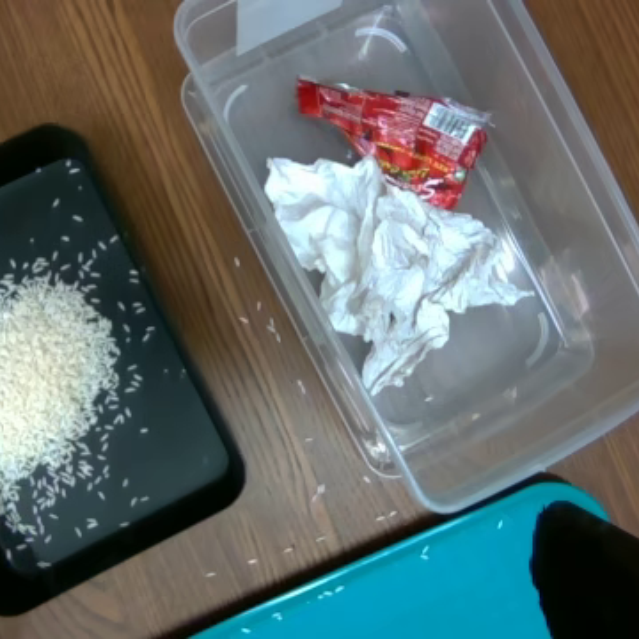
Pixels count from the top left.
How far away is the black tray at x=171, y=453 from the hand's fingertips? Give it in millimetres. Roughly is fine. About 319 millimetres.
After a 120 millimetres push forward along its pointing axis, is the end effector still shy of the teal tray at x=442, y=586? Yes.
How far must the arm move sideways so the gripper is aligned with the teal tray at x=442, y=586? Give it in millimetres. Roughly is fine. 131 millimetres to the right.
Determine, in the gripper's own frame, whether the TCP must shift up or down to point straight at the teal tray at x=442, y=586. Down.
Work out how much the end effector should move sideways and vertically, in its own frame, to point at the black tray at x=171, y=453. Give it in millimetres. 63 millimetres to the left, then 187 millimetres down.
